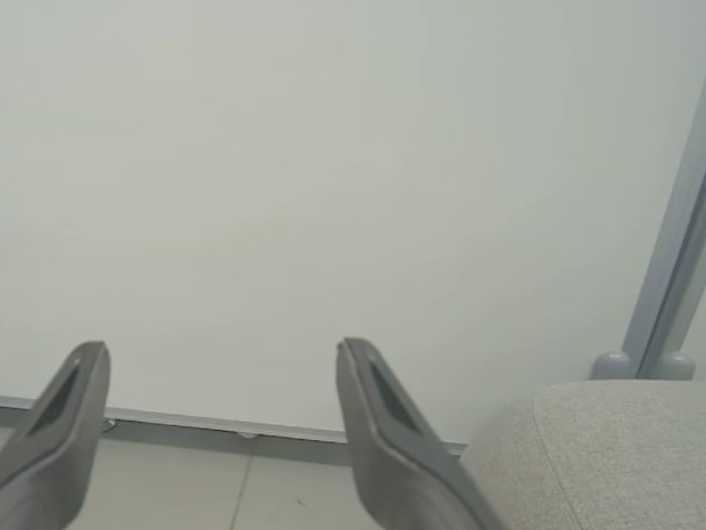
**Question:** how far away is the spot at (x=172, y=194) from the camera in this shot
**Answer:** 0.658 m

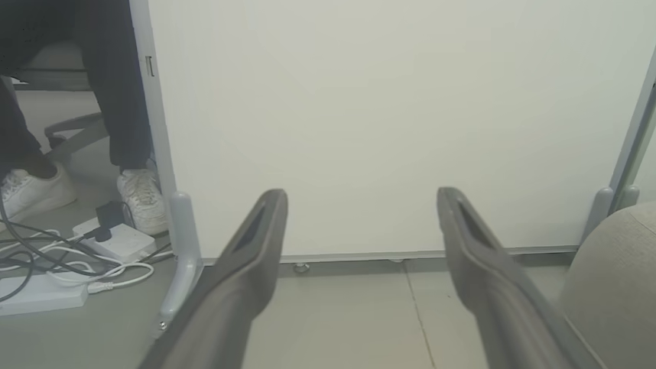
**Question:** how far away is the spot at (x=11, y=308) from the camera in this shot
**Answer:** 0.800 m

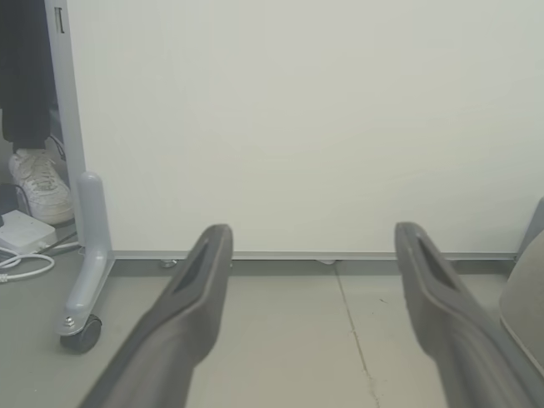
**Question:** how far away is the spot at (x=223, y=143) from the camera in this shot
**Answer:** 0.705 m

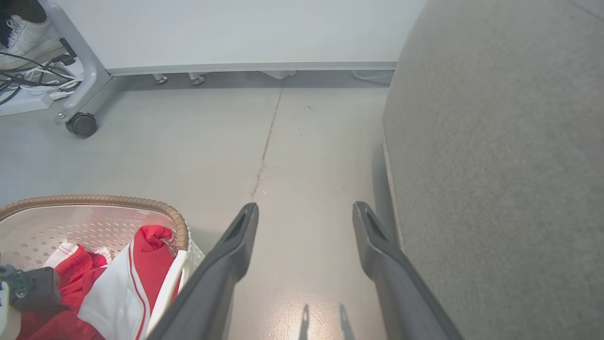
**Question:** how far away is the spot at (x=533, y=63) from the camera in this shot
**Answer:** 0.114 m

